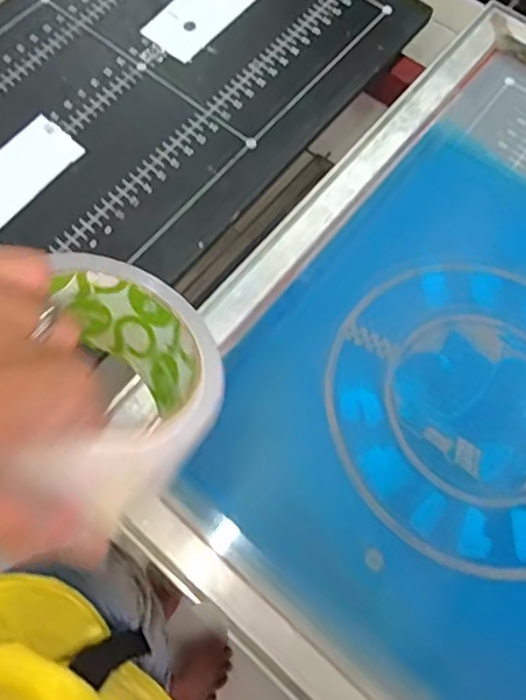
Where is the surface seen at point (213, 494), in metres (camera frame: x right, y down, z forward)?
(-0.042, 0.117, 0.563)

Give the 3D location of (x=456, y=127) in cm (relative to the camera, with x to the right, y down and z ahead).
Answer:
(20.8, -24.0, 68.0)

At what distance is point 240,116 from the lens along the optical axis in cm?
67.3

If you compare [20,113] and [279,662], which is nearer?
[279,662]

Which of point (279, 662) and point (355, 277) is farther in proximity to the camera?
point (355, 277)

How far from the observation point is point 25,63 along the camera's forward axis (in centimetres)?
67.9

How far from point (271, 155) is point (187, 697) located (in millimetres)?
1034

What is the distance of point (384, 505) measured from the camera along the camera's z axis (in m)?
0.56

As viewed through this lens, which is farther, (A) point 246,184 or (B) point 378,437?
(A) point 246,184

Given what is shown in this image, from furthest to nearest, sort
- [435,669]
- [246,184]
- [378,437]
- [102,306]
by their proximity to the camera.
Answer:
[246,184], [378,437], [435,669], [102,306]

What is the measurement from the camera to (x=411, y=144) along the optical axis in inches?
26.26

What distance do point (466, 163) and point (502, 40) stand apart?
0.17 metres

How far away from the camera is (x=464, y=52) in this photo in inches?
26.83

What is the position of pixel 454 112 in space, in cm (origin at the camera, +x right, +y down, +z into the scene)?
(20.8, -25.9, 68.5)

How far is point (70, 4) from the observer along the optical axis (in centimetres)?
70.9

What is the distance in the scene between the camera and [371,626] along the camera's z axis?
0.53 meters

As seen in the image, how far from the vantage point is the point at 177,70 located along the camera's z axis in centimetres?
68.5

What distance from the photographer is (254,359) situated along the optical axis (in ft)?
1.92

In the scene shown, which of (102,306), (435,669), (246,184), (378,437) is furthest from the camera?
(246,184)

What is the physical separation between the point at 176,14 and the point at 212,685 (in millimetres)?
1193

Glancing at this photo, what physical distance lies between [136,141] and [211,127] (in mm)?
81

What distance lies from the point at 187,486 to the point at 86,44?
497 millimetres

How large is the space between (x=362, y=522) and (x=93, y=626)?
0.23m
